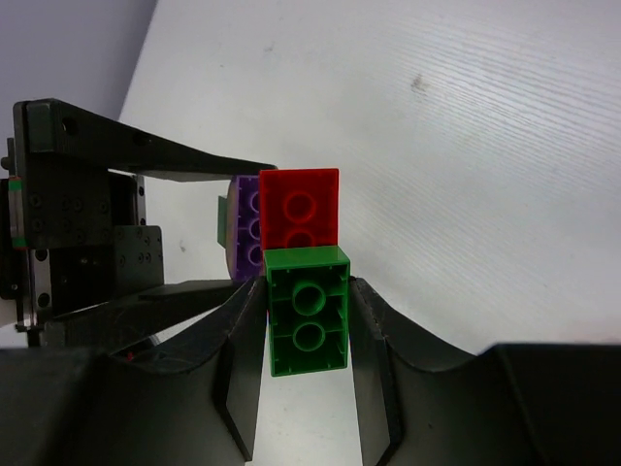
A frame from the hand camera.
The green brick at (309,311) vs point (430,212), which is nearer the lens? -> Comparing how far the green brick at (309,311) and point (430,212) are from the camera, the nearer is the green brick at (309,311).
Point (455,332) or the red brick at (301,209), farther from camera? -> Measured from the camera, the farther of point (455,332) and the red brick at (301,209) is point (455,332).
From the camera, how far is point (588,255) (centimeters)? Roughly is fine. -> Point (588,255) lies at roughly 24cm from the camera.
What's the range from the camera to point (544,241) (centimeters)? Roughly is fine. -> From the viewpoint of this photo, point (544,241) is 26cm away.
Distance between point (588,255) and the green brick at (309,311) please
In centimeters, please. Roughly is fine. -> Taking depth into account, point (588,255) and the green brick at (309,311) are 21cm apart.
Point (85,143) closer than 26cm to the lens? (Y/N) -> Y.
